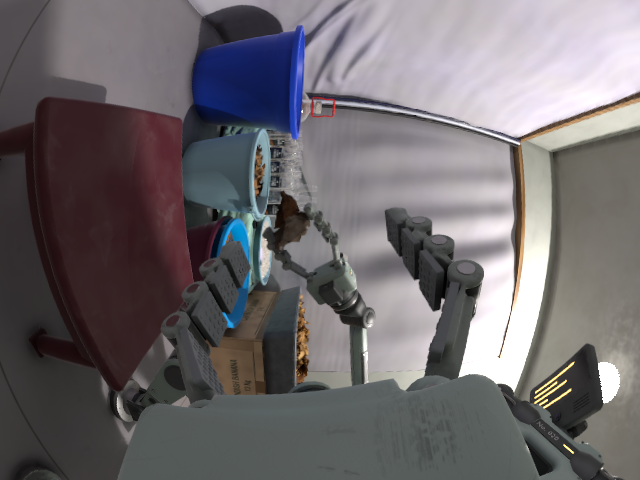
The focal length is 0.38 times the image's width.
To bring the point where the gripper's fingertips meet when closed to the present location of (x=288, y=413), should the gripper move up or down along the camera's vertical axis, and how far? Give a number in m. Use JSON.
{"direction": "down", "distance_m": 0.029}

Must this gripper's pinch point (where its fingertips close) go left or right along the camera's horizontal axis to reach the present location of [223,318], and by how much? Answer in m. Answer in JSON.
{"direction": "left", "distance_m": 0.045}

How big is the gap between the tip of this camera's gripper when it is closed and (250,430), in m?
0.120

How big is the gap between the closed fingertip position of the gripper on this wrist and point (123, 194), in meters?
0.188

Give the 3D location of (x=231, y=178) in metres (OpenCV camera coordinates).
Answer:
(-0.219, -0.152, 0.564)

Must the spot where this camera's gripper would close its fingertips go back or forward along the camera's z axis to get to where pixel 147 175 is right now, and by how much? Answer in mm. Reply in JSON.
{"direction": "forward", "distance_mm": 60}

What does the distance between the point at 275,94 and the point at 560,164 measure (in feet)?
7.783

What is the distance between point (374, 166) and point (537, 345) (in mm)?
2236

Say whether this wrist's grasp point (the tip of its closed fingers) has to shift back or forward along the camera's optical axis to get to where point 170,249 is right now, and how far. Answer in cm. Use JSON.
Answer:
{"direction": "forward", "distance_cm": 12.2}

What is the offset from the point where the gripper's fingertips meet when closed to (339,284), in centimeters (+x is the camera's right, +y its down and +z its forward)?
(3.8, 7.5, 28.2)

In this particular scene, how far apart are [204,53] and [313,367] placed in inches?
58.74

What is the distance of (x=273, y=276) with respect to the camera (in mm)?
1215

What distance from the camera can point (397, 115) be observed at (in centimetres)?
117.5

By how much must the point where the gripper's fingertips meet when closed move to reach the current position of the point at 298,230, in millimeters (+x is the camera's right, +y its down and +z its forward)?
(-29, -19, 221)

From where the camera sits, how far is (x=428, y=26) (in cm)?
54.2

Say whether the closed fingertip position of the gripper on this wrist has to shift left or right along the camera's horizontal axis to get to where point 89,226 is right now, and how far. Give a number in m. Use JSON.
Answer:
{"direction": "left", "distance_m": 0.179}

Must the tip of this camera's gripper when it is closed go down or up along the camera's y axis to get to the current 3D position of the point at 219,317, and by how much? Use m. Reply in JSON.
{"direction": "down", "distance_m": 0.034}

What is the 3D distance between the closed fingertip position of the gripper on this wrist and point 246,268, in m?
0.048

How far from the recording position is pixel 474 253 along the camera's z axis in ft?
4.215

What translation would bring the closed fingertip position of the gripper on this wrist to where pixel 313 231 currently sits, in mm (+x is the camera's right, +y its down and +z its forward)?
(-29, -47, 1087)
